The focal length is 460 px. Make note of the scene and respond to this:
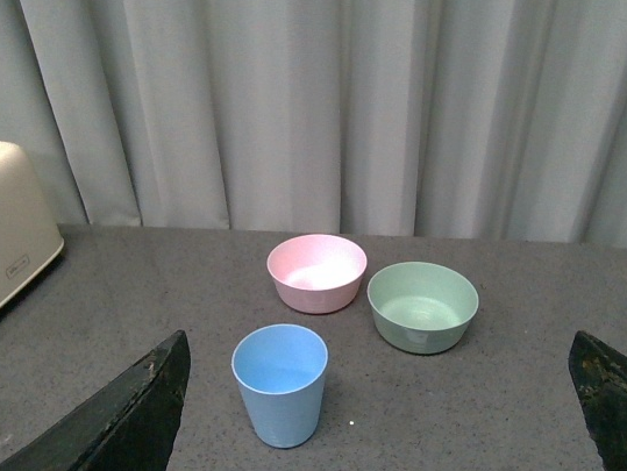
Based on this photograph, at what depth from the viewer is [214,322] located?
533 millimetres

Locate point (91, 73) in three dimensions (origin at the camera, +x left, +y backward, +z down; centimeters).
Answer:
(28.5, -60.5, -20.8)

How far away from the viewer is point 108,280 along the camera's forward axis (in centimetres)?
60.9

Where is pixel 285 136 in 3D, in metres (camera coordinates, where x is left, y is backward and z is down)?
(0.037, -0.625, -0.132)

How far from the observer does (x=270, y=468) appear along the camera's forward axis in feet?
1.234

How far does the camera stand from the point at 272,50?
0.564 m

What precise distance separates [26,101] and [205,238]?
297 mm

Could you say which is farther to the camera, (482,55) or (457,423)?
(482,55)

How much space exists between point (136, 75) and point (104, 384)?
37.3 cm

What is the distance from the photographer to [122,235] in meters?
0.708

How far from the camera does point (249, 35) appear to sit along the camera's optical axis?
1.855 ft

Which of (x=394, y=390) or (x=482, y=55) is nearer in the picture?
(x=394, y=390)

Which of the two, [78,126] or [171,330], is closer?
[171,330]

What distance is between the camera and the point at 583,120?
1.956 ft

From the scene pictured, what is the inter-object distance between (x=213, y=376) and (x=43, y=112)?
450 mm

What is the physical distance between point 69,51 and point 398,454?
58.7 centimetres

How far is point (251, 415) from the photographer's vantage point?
0.374 metres

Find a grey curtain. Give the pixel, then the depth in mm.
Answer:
[343,84], 601 mm
